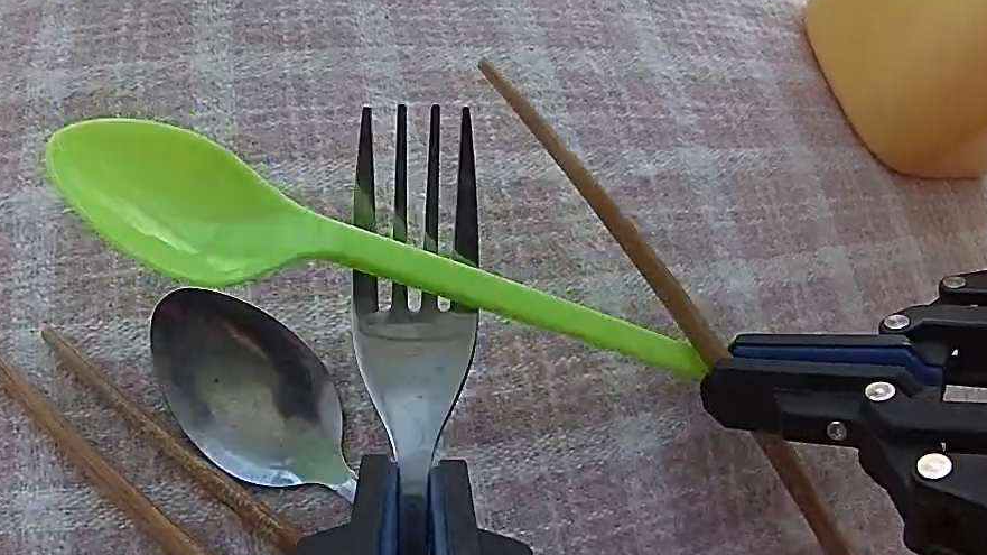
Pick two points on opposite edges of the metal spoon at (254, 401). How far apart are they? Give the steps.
Physical span ≈ 3.4 cm
Edge pixels: (203, 453), (308, 348)
Span in the image = √((308 − 203)² + (453 − 348)²) = 148 px
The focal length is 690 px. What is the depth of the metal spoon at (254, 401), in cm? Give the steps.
Depth = focal length × physical span / span in the image = 690 × 3.4 / 148 = 15.9 cm
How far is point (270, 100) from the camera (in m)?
0.18
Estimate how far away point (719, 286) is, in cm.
18.9
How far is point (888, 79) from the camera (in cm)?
20.1
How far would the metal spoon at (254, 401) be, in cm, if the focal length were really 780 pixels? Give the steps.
Depth = focal length × physical span / span in the image = 780 × 3.4 / 148 = 17.9 cm
